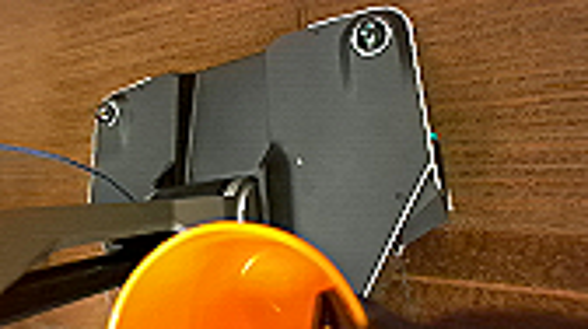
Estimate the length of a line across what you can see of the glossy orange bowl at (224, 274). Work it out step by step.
True span ≈ 8.1 cm
Edge pixels: (131, 274), (341, 274)
Apparent span = 341 − 131 = 210 px
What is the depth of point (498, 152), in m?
0.494
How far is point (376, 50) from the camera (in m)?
0.447
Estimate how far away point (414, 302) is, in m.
0.606
